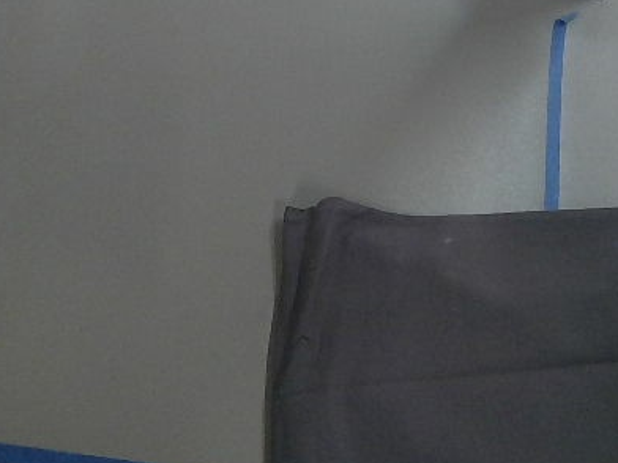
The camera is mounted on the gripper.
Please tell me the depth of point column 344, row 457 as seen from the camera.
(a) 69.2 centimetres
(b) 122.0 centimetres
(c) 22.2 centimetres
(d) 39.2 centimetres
d
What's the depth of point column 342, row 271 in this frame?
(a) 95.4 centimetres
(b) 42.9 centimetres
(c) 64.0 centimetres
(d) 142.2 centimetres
b
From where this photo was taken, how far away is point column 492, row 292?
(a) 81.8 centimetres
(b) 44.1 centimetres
b
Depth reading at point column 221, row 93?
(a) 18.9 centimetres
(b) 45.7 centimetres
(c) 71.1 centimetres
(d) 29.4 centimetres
b
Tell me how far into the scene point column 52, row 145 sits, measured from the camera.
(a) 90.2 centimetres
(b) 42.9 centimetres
b
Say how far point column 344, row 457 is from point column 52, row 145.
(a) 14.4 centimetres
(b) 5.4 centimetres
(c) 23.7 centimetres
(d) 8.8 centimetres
c
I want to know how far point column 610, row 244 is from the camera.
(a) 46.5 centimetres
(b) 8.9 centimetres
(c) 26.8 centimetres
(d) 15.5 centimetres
a
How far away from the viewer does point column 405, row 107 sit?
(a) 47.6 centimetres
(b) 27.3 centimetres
a
